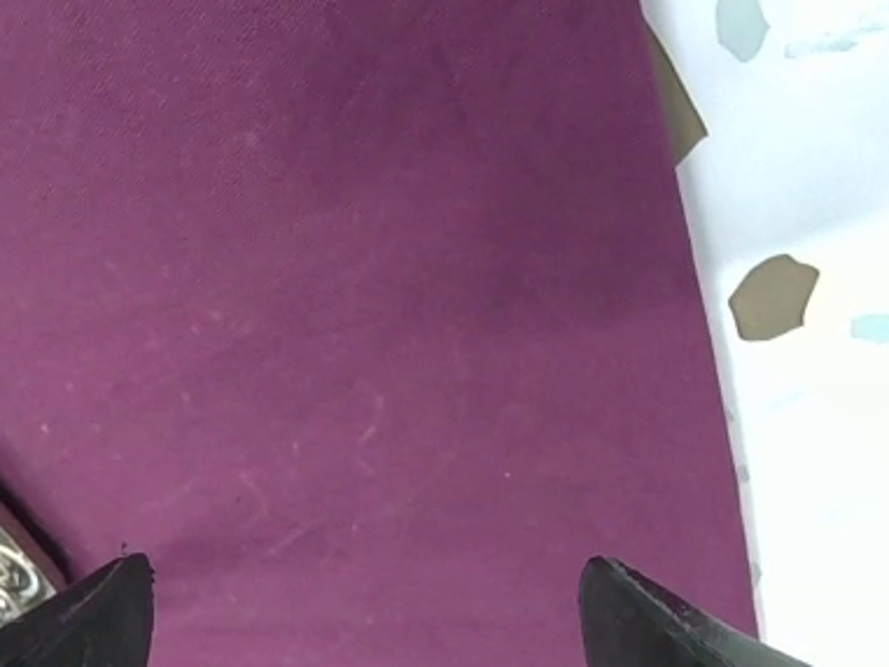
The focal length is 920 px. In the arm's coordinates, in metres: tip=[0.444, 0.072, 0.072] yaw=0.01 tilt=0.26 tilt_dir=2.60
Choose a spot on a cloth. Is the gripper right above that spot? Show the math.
Cloth: pixel (257, 211)
Going straight down, the gripper lands at: (430, 360)
Error right in the picture ~ -0.034 m
Error up in the picture ~ 0.032 m
Picture right, in the arm's axes = (cos(yaw), sin(yaw)) = (cos(0.01), sin(0.01)) = (1.000, 0.010)
Picture up, in the arm's axes = (-sin(yaw), cos(yaw)) = (-0.010, 1.000)
Move = error right * picture right + error up * picture up = -0.034 * (1.000, 0.010) + 0.032 * (-0.010, 1.000) = (-0.034, 0.032) m
Goal = tip + move = (0.444, 0.072) + (-0.034, 0.032) = (0.410, 0.104) m
Length of the move = sqrt((-0.034)**2 + 0.032**2) = 0.047 m
Lined up (within 0.02 m)? 0.047 >= 0.02, so no
